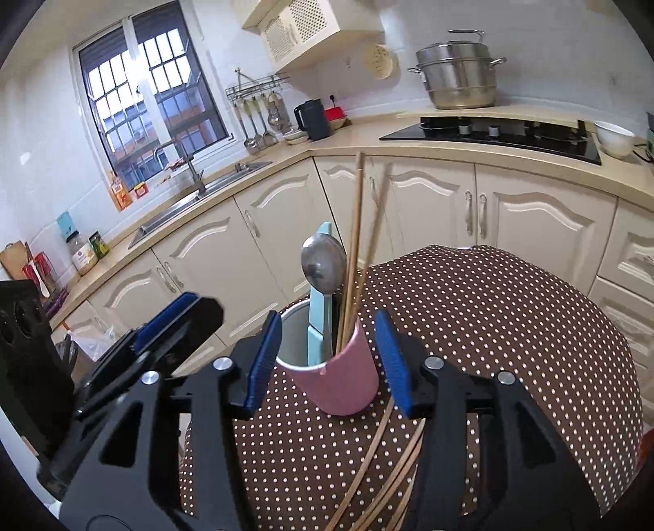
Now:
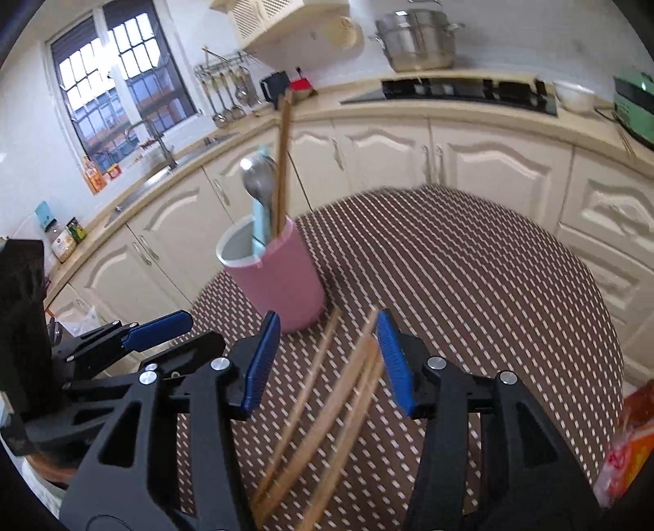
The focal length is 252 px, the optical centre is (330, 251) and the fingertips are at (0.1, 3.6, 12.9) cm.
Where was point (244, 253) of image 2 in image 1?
[302, 350]
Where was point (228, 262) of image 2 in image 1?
[288, 366]
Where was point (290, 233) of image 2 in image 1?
[355, 338]
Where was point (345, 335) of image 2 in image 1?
[400, 425]
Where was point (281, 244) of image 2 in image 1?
[346, 349]
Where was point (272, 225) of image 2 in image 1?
[333, 315]
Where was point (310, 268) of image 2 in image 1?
[371, 360]
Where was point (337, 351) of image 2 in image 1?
[391, 440]
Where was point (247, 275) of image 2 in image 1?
[307, 380]
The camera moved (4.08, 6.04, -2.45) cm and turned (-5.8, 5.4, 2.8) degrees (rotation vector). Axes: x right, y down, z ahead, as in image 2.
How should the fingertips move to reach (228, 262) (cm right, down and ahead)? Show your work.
Same point in image 1: (288, 366)
Lens distortion: too large to triangulate
Depth by eye ≈ 21.1 cm
Right of the camera ≈ -9.1 cm
Down from the camera ≈ 1.1 cm
Offset = (right, down, depth) - fingertips = (-9.1, 1.1, 21.1) - (0.1, 3.6, 12.9) = (-9.2, -2.5, 8.2) cm
If I closed now, would that point be between the fingertips? no
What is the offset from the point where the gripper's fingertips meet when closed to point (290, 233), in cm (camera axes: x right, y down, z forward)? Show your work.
Same point in image 1: (355, 338)
Lens distortion: small
Without the rotation = (355, 338) rotated by (5.8, -5.4, -2.8) degrees = (334, 309)
Disparity in y = 309 - 233 = 76 px
Pixels from centre = 309 - 251 = 58 px
Depth = (focal length * move down - pixels from centre * move ahead) / disparity = (252 * 6.04 - 58 * (-2.45)) / 76 = (1522.08 - (-142.1)) / 76 = 1664.18 / 76 = 21.9 cm
Right of the camera = (x - centre x) * depth / focal length = (290 - 330) * 21.9 / 252 = -3.5 cm
Down from the camera = (y - centre y) * depth / focal length = (233 - 251) * 21.9 / 252 = -1.6 cm
Offset = (right, down, depth) - fingertips = (-3.5, -1.6, 21.9) - (0.1, 3.6, 12.9) = (-3.6, -5.2, 9.0) cm
If I closed now, would that point be between the fingertips? no
